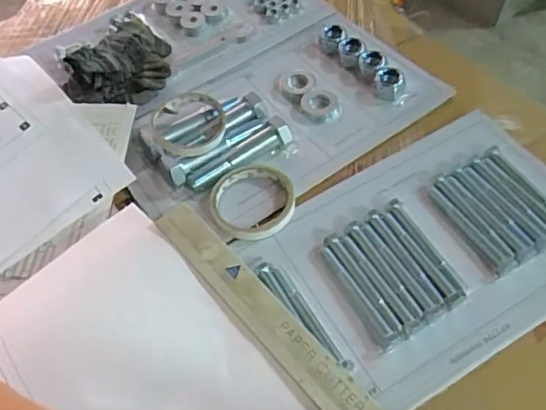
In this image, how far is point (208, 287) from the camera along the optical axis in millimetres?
452

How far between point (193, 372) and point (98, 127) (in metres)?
0.32

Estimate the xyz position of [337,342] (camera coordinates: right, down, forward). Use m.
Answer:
(0.057, 0.121, 0.465)

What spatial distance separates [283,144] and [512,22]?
4.624 ft

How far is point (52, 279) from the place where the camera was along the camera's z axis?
47.9cm

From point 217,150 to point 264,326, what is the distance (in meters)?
0.23

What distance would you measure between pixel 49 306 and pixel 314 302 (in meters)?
0.24

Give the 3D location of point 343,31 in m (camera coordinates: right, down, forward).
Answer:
(0.091, -0.226, 0.682)

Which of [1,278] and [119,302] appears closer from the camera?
[119,302]

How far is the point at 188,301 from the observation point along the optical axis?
1.472ft

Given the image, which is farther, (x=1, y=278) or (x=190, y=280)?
(x=1, y=278)

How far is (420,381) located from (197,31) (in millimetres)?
527

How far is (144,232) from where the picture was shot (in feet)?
1.62

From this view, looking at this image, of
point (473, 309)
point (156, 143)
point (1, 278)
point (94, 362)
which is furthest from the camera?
point (156, 143)

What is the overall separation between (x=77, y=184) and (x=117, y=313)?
178 mm

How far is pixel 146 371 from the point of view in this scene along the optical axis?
41.4cm

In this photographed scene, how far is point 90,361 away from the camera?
1.393 feet

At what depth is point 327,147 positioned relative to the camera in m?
0.60

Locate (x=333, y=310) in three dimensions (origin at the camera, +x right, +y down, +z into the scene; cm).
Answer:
(5.5, 9.7, 48.1)

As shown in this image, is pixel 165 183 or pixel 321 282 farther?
pixel 165 183

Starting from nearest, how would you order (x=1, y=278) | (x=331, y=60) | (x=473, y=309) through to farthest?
1. (x=473, y=309)
2. (x=1, y=278)
3. (x=331, y=60)

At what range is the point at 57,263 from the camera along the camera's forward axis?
49.0 cm

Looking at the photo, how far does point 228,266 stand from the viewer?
459 millimetres
